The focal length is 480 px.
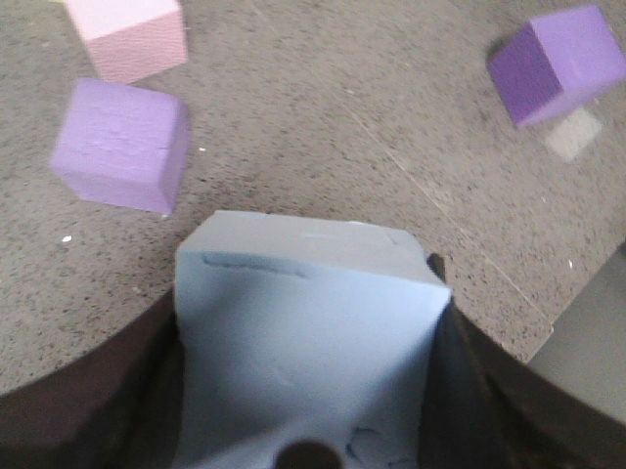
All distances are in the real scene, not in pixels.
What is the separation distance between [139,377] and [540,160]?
0.372 m

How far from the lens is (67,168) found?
10.40 inches

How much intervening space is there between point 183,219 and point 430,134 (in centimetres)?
19.6

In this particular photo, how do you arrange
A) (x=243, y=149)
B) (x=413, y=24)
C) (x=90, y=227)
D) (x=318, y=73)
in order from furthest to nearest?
(x=413, y=24) → (x=318, y=73) → (x=243, y=149) → (x=90, y=227)

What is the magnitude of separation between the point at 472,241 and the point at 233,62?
0.224 metres

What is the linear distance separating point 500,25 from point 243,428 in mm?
407

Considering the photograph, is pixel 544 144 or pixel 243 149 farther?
pixel 544 144

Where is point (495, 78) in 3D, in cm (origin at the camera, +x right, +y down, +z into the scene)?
(14.6, -10.8, 38.8)

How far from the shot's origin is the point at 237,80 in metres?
0.360

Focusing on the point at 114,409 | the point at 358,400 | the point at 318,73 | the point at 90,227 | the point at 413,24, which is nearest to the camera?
the point at 114,409

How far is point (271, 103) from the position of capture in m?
0.359

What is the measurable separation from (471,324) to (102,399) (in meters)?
0.066

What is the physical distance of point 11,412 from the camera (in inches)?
2.52

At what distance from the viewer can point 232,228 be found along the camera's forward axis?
0.365 ft

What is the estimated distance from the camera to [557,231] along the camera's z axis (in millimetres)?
367

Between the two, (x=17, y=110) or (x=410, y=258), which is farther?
(x=17, y=110)

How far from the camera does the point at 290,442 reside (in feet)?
0.337

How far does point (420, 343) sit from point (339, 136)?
27.5 cm

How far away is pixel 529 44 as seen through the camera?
344 mm

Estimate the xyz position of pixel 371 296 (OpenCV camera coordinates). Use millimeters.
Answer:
(11, 17, 96)

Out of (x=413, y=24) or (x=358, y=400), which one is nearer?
(x=358, y=400)

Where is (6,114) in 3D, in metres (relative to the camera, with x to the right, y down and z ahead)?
(-0.206, -0.066, 0.324)

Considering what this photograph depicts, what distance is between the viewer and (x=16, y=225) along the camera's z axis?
1.012ft
